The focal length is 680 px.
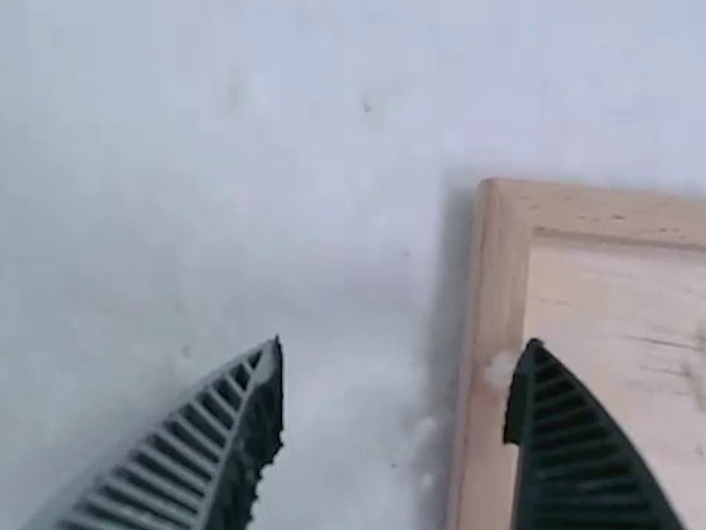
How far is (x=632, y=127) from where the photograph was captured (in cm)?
14.5

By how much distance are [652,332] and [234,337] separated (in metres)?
0.084

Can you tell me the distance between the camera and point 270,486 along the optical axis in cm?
13.7

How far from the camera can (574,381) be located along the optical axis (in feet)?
0.386

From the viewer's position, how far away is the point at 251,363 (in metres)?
0.121

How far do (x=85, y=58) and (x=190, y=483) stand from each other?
8.4cm

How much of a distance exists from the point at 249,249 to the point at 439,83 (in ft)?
0.167

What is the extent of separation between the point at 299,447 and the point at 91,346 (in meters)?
0.045

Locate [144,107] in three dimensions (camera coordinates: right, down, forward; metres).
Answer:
(-0.041, -0.031, 0.132)

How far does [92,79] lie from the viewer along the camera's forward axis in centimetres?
13.0

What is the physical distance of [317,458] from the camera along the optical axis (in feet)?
0.453

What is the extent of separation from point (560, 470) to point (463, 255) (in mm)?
51

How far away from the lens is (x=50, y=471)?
132 millimetres

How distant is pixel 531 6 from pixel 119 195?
91 mm

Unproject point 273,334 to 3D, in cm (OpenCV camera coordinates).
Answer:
(-1.6, 1.4, 13.6)

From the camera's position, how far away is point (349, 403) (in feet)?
0.455

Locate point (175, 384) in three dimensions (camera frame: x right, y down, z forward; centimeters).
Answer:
(-3.5, 2.3, 13.4)

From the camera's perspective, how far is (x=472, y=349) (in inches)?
5.42
